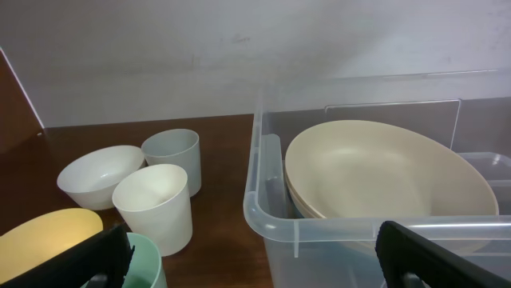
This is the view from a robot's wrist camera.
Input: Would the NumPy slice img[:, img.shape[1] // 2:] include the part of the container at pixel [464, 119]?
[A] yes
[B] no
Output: [A]
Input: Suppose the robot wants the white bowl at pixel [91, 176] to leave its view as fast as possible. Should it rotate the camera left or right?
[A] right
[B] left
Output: [A]
